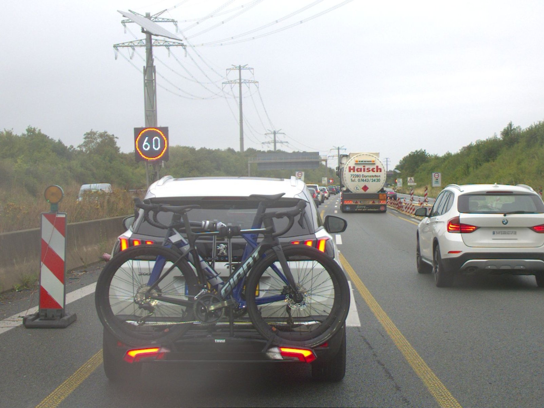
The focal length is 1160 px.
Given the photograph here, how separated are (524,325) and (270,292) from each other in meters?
5.44

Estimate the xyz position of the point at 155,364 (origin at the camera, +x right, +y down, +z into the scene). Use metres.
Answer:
(-0.74, 1.02, 7.43)

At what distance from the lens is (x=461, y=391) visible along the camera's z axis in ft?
28.5

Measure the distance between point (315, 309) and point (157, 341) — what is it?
111 centimetres

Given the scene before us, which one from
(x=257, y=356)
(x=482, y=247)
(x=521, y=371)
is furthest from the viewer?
(x=482, y=247)

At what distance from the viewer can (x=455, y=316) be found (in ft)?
44.4

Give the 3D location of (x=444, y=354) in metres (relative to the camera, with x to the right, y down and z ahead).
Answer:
(1.54, 1.34, 10.44)

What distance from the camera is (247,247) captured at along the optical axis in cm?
758

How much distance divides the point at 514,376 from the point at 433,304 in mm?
5775

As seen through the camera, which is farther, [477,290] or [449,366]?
[477,290]

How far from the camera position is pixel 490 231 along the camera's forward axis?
16.0 m

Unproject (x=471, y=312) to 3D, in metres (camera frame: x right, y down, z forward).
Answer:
(2.40, 1.30, 14.01)

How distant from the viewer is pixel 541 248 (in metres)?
16.0

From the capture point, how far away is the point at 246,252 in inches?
320

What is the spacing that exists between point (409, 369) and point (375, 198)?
54908 millimetres

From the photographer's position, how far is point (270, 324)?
8116 mm

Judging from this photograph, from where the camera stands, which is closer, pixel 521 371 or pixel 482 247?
pixel 521 371

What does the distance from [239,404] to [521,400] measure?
2088 millimetres

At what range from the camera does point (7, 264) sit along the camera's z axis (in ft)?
50.1

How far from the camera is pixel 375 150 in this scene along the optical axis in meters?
64.7

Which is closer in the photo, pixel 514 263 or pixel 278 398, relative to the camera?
pixel 278 398

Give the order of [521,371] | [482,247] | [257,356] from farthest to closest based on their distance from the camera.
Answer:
1. [482,247]
2. [521,371]
3. [257,356]

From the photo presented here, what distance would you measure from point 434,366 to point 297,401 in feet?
8.50
